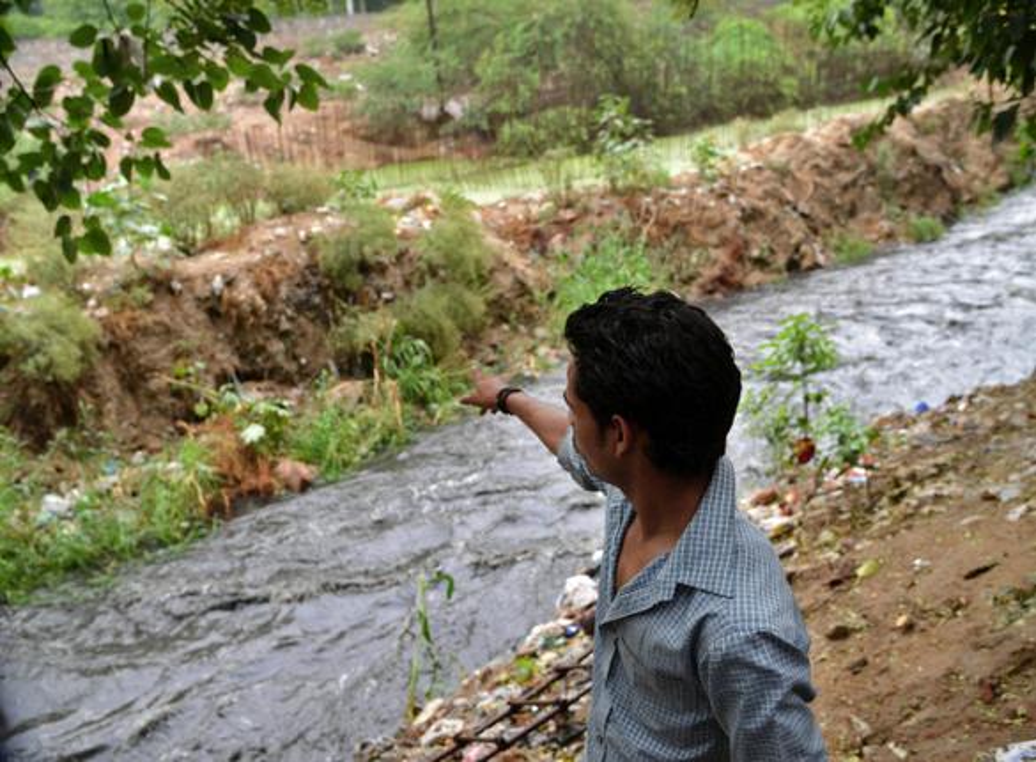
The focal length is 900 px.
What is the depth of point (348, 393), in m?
7.533
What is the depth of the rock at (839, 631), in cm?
294.7
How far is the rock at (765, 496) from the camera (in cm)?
480.9
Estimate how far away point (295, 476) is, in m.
6.508
